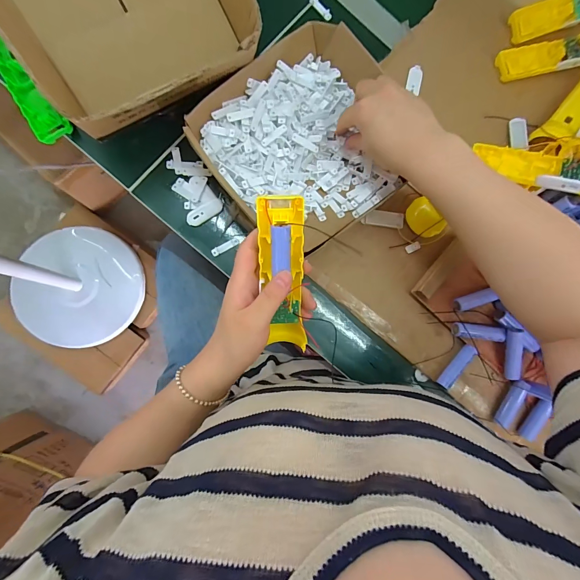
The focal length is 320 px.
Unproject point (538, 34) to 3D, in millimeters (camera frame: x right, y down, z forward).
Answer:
(369, -379, 481)

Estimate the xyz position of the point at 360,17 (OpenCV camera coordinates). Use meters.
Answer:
(0.100, -0.389, 0.463)

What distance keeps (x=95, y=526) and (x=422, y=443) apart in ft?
0.722

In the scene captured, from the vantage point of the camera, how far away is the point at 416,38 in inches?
18.29

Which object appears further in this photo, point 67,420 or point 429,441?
point 67,420

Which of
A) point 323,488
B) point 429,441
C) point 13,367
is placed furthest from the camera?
point 13,367

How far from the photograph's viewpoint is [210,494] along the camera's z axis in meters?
0.198

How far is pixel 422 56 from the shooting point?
466 millimetres

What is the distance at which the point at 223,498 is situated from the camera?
0.640ft

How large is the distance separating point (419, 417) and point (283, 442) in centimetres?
10.5

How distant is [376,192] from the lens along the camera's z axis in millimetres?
413

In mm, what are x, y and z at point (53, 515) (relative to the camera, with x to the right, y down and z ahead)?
(-171, 163, 235)

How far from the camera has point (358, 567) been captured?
6.26 inches

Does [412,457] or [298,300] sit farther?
[298,300]

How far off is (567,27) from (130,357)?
1.216 meters

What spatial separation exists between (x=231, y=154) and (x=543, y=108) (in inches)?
17.59

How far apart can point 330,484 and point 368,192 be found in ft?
1.099

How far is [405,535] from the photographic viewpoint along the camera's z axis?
0.169 meters

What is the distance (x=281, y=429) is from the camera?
0.776 ft

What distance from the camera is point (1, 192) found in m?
1.052

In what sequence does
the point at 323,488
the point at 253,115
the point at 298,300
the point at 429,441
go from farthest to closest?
the point at 253,115
the point at 298,300
the point at 429,441
the point at 323,488

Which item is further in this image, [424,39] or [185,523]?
[424,39]

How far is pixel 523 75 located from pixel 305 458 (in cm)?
58.7
